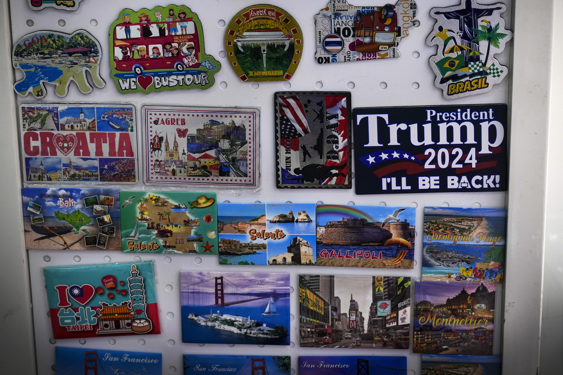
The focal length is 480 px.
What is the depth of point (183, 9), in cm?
36.0
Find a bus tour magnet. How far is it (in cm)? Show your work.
Location: (160, 51)
Opposite edges: (109, 41), (219, 63)
Apparent size = sqrt((219 - 109)^2 + (63 - 41)^2) = 112 px
Physical size ≈ 8.5 cm
Depth = focal length * physical size / apparent size = 480 * 8.5 / 112 = 36.4 cm
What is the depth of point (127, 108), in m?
0.372
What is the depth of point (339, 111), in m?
0.364
